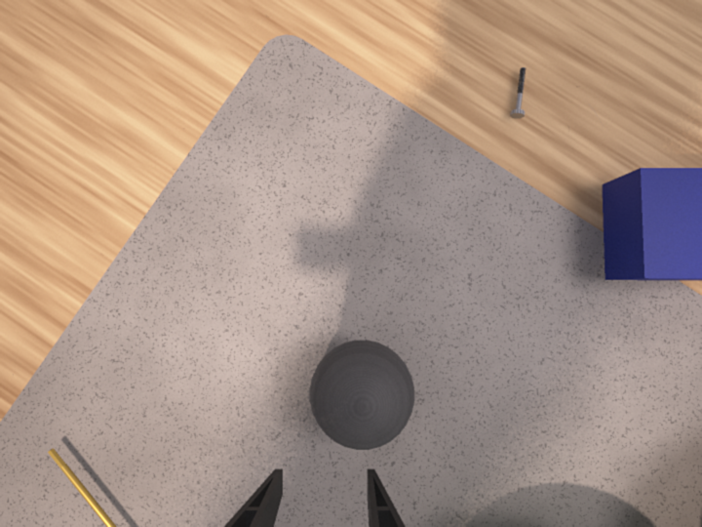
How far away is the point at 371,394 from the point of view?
172 mm

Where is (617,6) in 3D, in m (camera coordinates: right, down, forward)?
(0.143, -0.138, 0.231)

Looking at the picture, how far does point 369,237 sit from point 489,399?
10.3 centimetres

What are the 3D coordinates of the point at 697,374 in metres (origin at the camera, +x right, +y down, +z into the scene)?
(0.176, 0.056, 0.218)

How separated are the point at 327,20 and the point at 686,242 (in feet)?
0.680

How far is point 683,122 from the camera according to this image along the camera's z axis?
227mm

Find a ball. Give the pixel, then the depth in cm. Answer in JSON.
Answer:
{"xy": [362, 394], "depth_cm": 17.2}

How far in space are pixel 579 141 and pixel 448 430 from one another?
16.5 centimetres

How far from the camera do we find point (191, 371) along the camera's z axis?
0.721 ft

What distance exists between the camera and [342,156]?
22.6 cm

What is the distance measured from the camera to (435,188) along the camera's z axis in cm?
22.5

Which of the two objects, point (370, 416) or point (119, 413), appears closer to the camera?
point (370, 416)

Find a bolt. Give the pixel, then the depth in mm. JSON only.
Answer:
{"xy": [518, 110], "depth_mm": 220}

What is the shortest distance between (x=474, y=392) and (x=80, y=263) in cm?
21.4

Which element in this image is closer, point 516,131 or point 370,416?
point 370,416

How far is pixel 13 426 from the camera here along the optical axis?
0.718 ft

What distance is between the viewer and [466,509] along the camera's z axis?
0.703 ft

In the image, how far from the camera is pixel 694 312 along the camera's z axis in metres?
0.220
